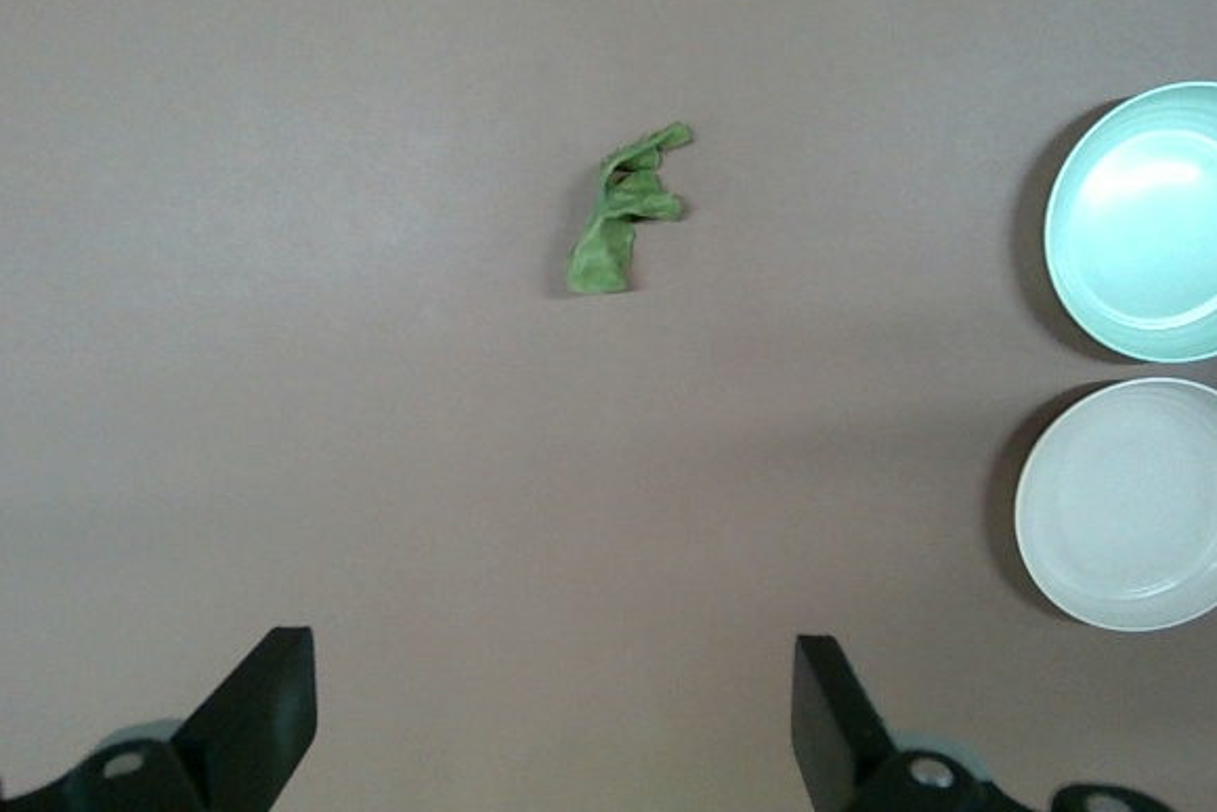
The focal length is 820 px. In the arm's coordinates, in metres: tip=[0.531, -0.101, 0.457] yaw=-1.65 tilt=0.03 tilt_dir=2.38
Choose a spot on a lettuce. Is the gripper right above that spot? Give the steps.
Lettuce: pixel (626, 208)
Where the gripper would land: (604, 383)
Gap right in the picture ≈ 0.019 m
Gap up in the picture ≈ 0.128 m
Picture right, in the arm's axes = (cos(yaw), sin(yaw)) = (cos(-1.65), sin(-1.65)) = (-0.079, -0.997)
Picture up, in the arm's axes = (-sin(yaw), cos(yaw)) = (0.997, -0.079)
Move = gap right * picture right + gap up * picture up = 0.019 * (-0.079, -0.997) + 0.128 * (0.997, -0.079) = (0.126, -0.029) m
Target = tip + move = (0.531, -0.101) + (0.126, -0.029) = (0.657, -0.130) m
Distance to move = sqrt(0.126^2 + (-0.029)^2) = 0.129 m
Lined up (within 0.02 m)? 0.129 >= 0.02, so no
